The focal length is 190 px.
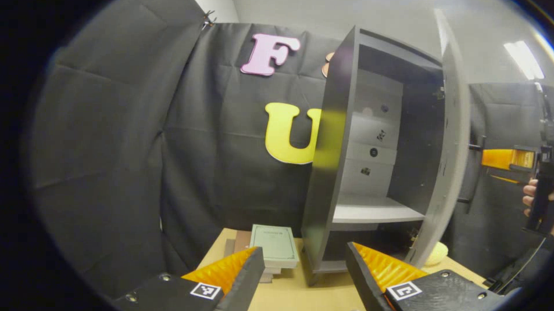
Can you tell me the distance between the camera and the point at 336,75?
572mm

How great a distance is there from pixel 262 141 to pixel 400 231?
775mm

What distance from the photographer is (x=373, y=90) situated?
2.335 ft

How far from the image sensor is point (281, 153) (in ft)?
2.924

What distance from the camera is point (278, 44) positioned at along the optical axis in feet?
3.122

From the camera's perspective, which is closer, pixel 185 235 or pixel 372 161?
pixel 372 161

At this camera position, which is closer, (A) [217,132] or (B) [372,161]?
(B) [372,161]

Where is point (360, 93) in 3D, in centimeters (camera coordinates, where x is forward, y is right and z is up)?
(71.5, 35.9, 31.4)

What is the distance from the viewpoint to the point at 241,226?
92.7cm

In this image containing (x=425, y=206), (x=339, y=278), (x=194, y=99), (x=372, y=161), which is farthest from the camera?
(x=194, y=99)

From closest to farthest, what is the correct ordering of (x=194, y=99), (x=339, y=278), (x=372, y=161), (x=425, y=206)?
(x=425, y=206), (x=339, y=278), (x=372, y=161), (x=194, y=99)

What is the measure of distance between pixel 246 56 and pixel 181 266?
146.9 centimetres

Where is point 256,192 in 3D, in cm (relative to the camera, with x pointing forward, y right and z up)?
(90.7, -10.8, -21.1)

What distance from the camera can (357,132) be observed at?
2.388ft

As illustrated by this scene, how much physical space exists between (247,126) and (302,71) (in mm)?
470

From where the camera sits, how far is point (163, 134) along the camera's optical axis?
0.812 m

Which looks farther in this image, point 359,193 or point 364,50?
point 359,193

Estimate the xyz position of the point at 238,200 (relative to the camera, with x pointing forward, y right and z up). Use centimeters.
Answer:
(90.9, -20.3, -25.8)

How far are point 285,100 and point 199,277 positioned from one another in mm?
943

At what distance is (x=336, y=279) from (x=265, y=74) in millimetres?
1156

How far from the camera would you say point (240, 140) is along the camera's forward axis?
897 millimetres

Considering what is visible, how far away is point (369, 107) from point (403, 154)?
286mm

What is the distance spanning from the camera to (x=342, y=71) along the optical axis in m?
0.498
